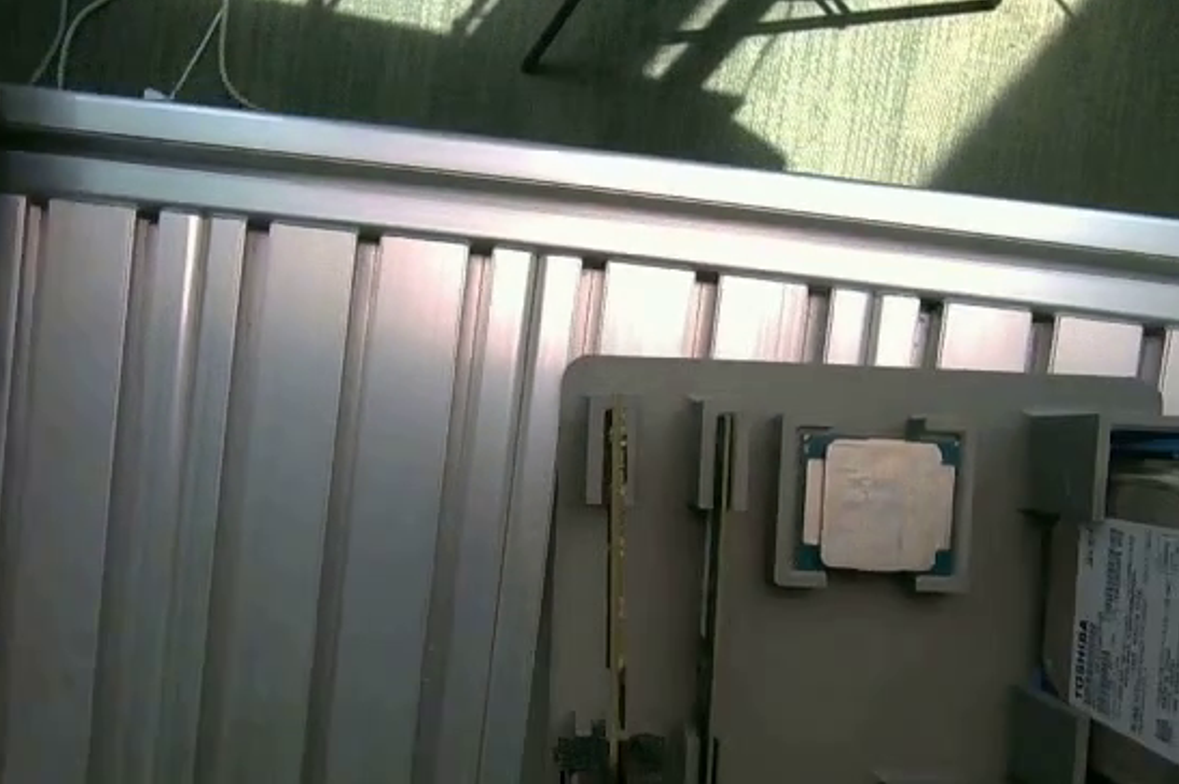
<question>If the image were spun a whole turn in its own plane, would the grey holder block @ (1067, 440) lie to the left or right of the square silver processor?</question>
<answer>right</answer>
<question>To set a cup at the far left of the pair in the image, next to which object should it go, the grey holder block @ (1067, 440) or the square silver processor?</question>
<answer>the square silver processor</answer>
